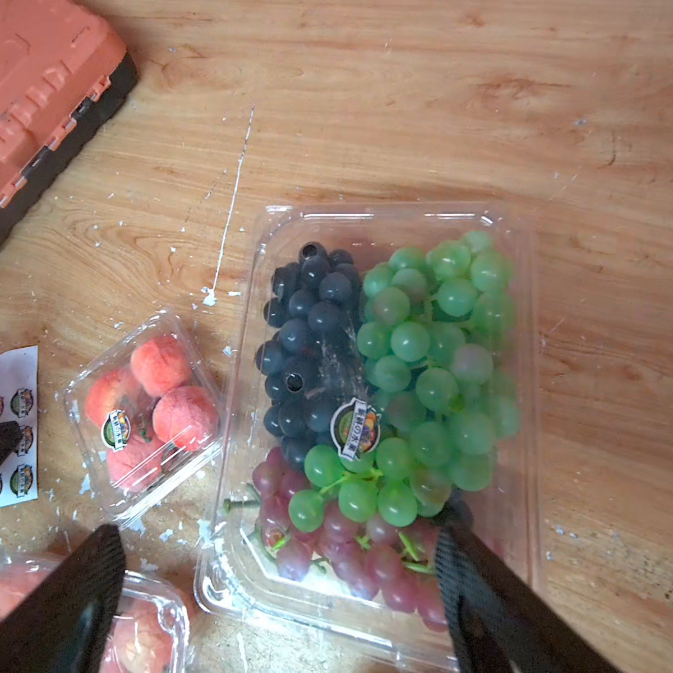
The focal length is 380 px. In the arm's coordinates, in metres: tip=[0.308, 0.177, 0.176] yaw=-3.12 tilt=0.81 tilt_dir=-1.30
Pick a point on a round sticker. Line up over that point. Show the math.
Round sticker: pixel (355, 428)
Spot straight below the gripper: (335, 502)
Gap right in the image: about 0.014 m
Gap up in the image: about 0.032 m
Image right, in the arm's axes = (cos(yaw), sin(yaw)) = (cos(-3.12), sin(-3.12)) = (-1.000, -0.022)
Image up, in the arm's axes = (-sin(yaw), cos(yaw)) = (0.022, -1.000)
Move = gap right * image right + gap up * image up = 0.014 * (-1.000, -0.022) + 0.032 * (0.022, -1.000) = (-0.013, -0.032) m
Goal = tip + move = (0.308, 0.177) + (-0.013, -0.032) = (0.295, 0.145) m
Length of the move = sqrt((-0.013)^2 + (-0.032)^2) = 0.035 m
Lined up already (within 0.02 m)? 0.035 >= 0.02, so no
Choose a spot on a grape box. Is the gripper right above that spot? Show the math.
Grape box: pixel (390, 373)
Spot straight below the gripper: (335, 502)
Gap right in the image: about 0.031 m
Gap up in the image: about 0.057 m
Image right, in the arm's axes = (cos(yaw), sin(yaw)) = (cos(-3.12), sin(-3.12)) = (-1.000, -0.022)
Image up, in the arm's axes = (-sin(yaw), cos(yaw)) = (0.022, -1.000)
Move = gap right * image right + gap up * image up = 0.031 * (-1.000, -0.022) + 0.057 * (0.022, -1.000) = (-0.030, -0.058) m
Goal = tip + move = (0.308, 0.177) + (-0.030, -0.058) = (0.278, 0.119) m
Length of the move = sqrt((-0.030)^2 + (-0.058)^2) = 0.065 m
Lined up (within 0.02 m)? 0.065 >= 0.02, so no
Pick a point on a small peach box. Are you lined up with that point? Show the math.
Small peach box: pixel (144, 414)
Spot straight below the gripper: (335, 502)
Gap right in the image: about -0.127 m
Gap up in the image: about 0.045 m
Image right, in the arm's axes = (cos(yaw), sin(yaw)) = (cos(-3.12), sin(-3.12)) = (-1.000, -0.022)
Image up, in the arm's axes = (-sin(yaw), cos(yaw)) = (0.022, -1.000)
Move = gap right * image right + gap up * image up = -0.127 * (-1.000, -0.022) + 0.045 * (0.022, -1.000) = (0.128, -0.042) m
Goal = tip + move = (0.308, 0.177) + (0.128, -0.042) = (0.436, 0.135) m
Length of the move = sqrt(0.128^2 + (-0.042)^2) = 0.135 m
Lined up (within 0.02 m)? 0.135 >= 0.02, so no
